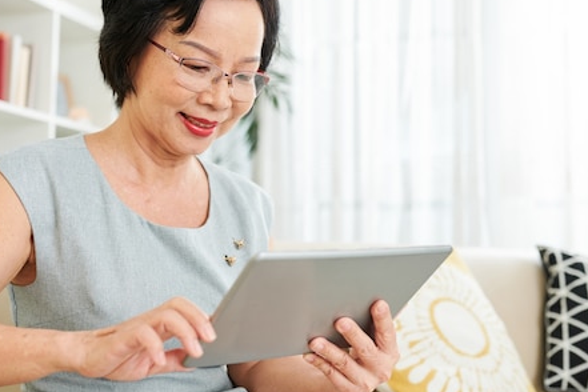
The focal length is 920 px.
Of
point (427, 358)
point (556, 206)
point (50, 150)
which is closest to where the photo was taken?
point (50, 150)

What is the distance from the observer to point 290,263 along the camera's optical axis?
0.91 metres

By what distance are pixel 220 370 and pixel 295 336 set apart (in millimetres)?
262

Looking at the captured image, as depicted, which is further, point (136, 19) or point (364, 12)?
point (364, 12)

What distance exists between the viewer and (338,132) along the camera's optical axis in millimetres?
4103

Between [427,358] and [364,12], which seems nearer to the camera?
[427,358]

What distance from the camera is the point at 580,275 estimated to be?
2.49m

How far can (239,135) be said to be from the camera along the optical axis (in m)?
4.45

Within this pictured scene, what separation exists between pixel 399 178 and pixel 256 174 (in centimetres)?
72

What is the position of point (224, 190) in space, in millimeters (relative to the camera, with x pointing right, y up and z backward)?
(-108, 9, -1428)

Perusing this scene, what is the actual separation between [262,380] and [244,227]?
0.77ft

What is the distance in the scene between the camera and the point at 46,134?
3.46 m

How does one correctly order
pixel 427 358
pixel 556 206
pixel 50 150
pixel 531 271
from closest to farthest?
pixel 50 150
pixel 427 358
pixel 531 271
pixel 556 206

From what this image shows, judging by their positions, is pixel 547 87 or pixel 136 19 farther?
pixel 547 87

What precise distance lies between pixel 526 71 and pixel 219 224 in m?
2.68

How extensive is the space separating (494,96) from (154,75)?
2.76m

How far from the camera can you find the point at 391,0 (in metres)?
4.05

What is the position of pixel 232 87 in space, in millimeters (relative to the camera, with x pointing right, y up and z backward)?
(-87, 153, -1293)

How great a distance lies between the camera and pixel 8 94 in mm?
3355

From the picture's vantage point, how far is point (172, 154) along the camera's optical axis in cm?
132

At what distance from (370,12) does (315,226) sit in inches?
38.7

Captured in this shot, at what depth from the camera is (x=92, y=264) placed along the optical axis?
117cm

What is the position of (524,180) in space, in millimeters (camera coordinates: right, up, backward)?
(928, 61, -3709)
